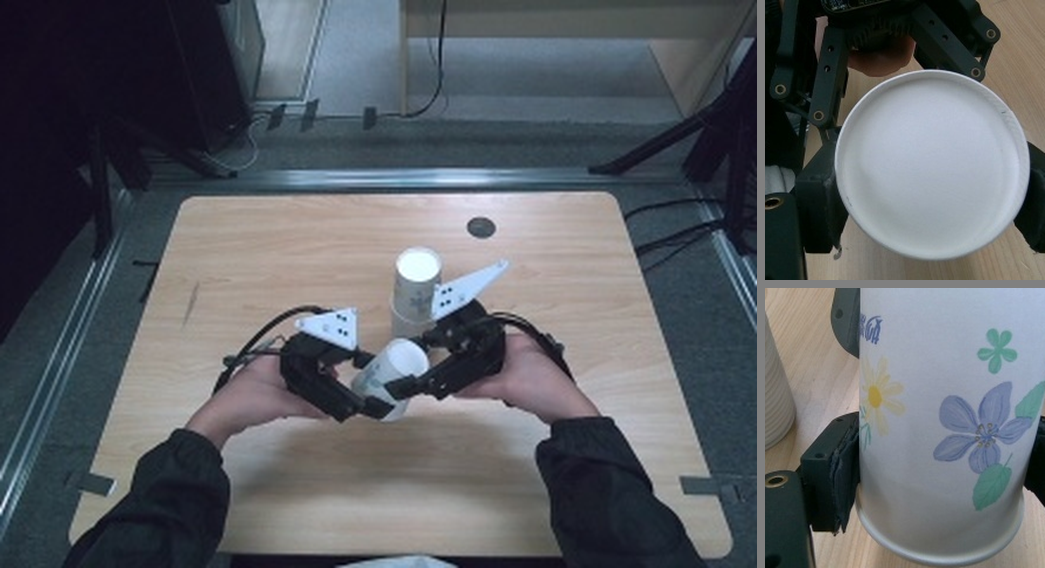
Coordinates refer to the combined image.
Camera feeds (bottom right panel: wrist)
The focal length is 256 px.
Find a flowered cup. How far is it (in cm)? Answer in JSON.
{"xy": [947, 432], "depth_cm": 6.4}
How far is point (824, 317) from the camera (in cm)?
26.7
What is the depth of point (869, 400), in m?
0.072
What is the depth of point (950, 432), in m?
0.064
